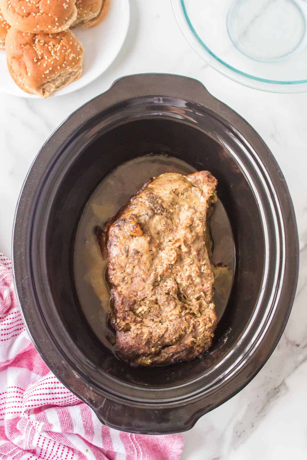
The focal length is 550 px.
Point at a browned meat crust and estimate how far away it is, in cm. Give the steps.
Pixel: (162, 270)
Opposite edges: (157, 364), (169, 174)
Apparent size = √((169 - 157)² + (364 - 174)²) = 190 px
Real size ≈ 20.4 cm
Distance from the camera = focal length · real size / apparent size = 550 · 20.4 / 190 = 59.1 cm
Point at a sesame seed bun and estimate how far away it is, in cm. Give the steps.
Pixel: (43, 60)
Opposite edges: (6, 56), (83, 64)
Apparent size = √((83 - 6)² + (64 - 56)²) = 77 px
Real size ≈ 8.8 cm
Distance from the camera = focal length · real size / apparent size = 550 · 8.8 / 77 = 62.9 cm
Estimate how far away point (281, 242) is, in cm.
55.9
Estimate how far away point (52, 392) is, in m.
0.641
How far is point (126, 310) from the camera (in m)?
0.587
